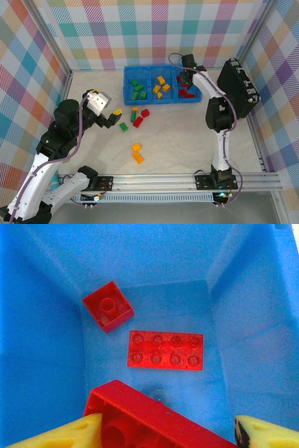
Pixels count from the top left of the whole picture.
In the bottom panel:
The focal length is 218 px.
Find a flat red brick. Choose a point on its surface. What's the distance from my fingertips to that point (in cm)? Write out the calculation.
Where the fingertips would meet: at (170, 427), depth ≈ 9.3 cm
Flat red brick: at (165, 350), depth ≈ 18.9 cm
Forward = object depth - fingertip depth = 18.9 - 9.3 = 9.6 cm
Right of the fingertips ≈ -0.3 cm
Down from the fingertips ≈ -3.1 cm
Straight-line distance = √(forward² + right² + down²) = √(9.6² + (-0.3)² + (-3.1)²) = 10.1 cm
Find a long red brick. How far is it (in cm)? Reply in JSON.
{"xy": [165, 439], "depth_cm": 8.4}
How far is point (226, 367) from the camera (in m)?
0.195
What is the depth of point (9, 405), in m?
0.092
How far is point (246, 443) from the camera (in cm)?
7.9
